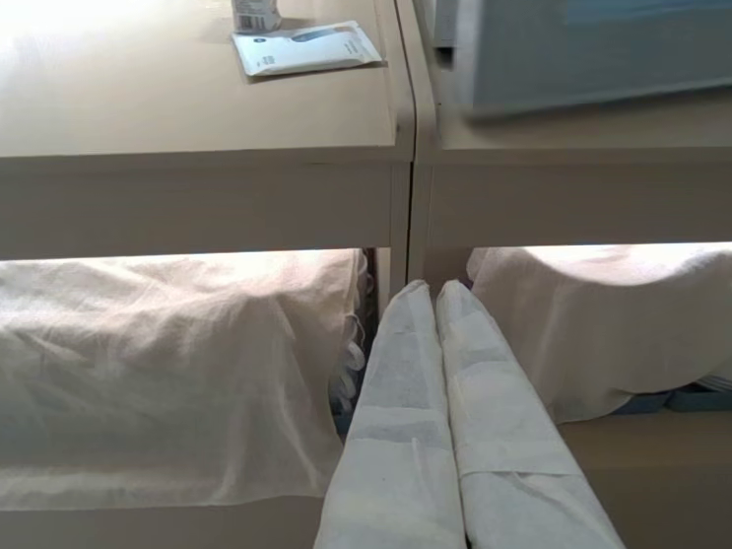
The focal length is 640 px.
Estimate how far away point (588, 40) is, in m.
0.505
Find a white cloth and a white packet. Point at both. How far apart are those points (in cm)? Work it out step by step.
White cloth: pixel (104, 382), depth ~ 79.5 cm
White packet: pixel (327, 47), depth ~ 58.1 cm
Offset in the image plane ~ 43.5 cm
Depth offset = 79.5 - 58.1 = 21.4 cm
Straight-line distance = sqrt(offset in the image plane**2 + depth offset**2) = sqrt(43.5**2 + 21.4**2) = 48.5 cm
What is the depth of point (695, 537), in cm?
104.0
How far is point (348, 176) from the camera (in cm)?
50.0
